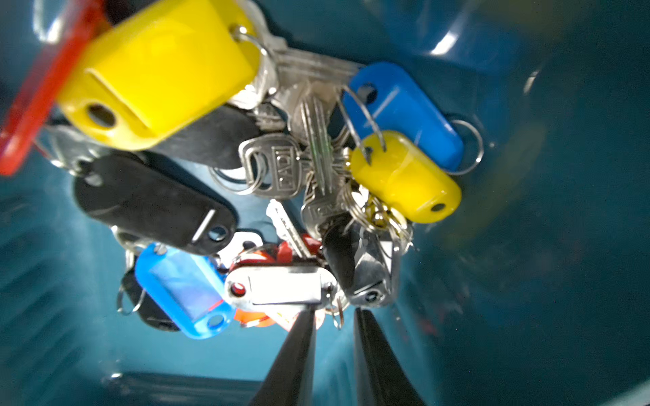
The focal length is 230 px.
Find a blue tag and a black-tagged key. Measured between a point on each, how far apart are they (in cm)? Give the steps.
Blue tag: at (403, 110), depth ≈ 7.1 cm
Black-tagged key: at (125, 195), depth ≈ 7.2 cm
Gap across the image ≈ 9.1 cm
Depth gap = 7.2 − 7.1 = 0.1 cm
Total distance = √(gap across the image² + depth gap²) = √(9.1² + 0.1²) = 9.1 cm
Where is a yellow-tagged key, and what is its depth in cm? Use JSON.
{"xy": [403, 178], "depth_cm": 7.5}
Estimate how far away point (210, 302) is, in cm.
9.9
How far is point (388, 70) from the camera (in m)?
0.067
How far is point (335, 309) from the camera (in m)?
0.102
